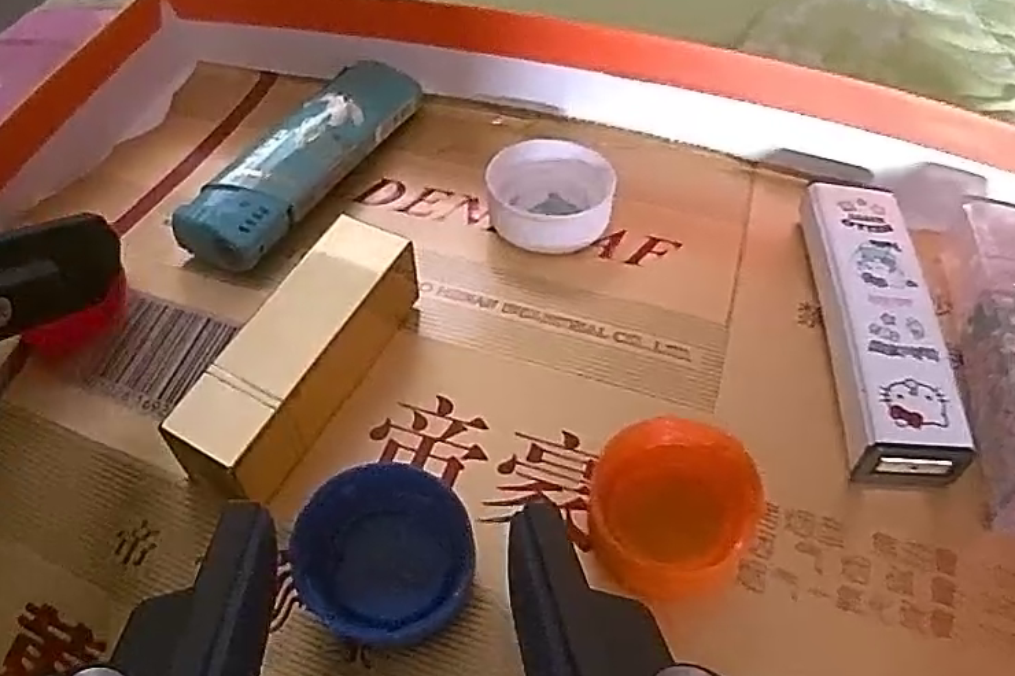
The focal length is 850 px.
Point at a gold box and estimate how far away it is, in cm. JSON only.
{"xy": [327, 324], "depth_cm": 15.9}
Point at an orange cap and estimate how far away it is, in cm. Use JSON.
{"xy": [676, 497], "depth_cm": 13.9}
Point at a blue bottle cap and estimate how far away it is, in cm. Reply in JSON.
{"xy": [380, 540], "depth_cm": 14.0}
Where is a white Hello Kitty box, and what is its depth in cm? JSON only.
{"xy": [905, 423], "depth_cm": 13.9}
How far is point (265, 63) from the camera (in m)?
0.25
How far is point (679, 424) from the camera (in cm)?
14.5
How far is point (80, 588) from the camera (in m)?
0.15
